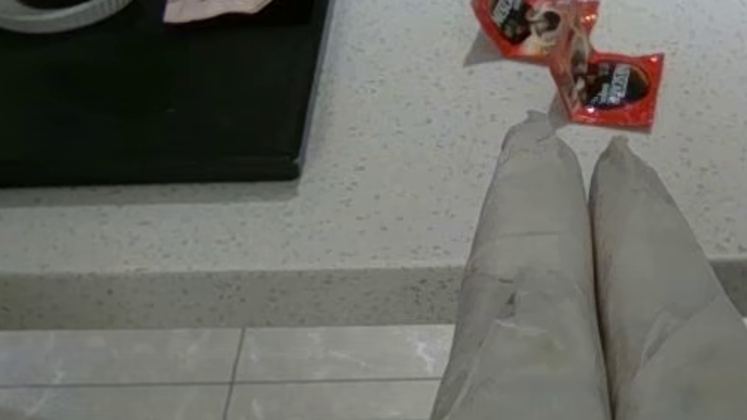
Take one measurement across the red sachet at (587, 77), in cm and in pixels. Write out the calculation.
Actual size ≈ 6.1 cm
Edges: (549, 65), (657, 100)
Size in pixels = √((657 − 549)² + (100 − 65)²) = 114 px
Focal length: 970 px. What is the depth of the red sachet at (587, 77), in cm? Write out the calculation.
Depth = focal length × actual size ÷ size in pixels = 970 × 6.1 ÷ 114 = 51.9 cm
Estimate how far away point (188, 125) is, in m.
0.476
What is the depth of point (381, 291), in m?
0.415
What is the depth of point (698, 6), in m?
0.546
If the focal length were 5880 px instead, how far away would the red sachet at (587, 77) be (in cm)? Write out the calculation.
Depth = focal length × actual size ÷ size in pixels = 5880 × 6.1 ÷ 114 = 314.6 cm
